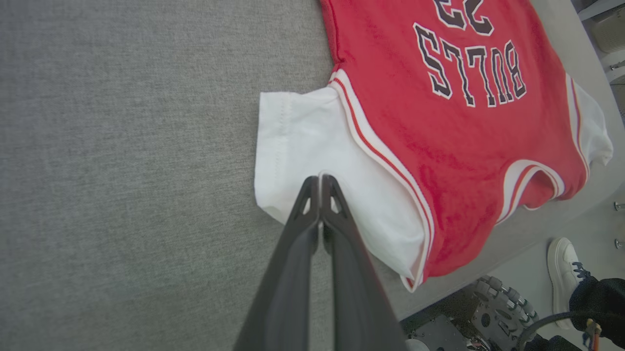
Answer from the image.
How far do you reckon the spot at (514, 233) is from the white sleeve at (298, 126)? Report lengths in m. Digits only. 0.246
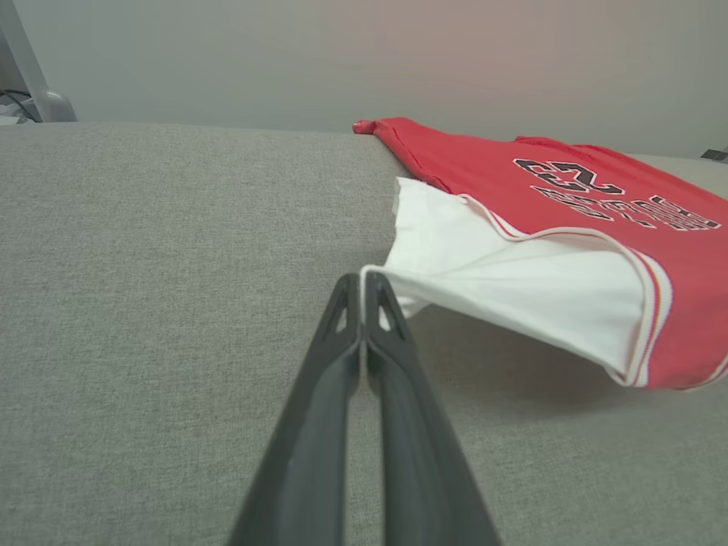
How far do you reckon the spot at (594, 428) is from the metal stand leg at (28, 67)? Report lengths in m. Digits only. 0.723
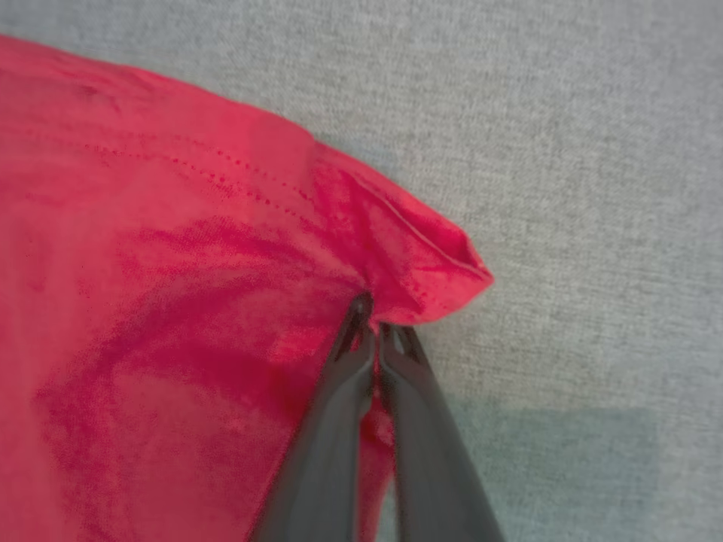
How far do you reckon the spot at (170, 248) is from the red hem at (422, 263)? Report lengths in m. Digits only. 0.060
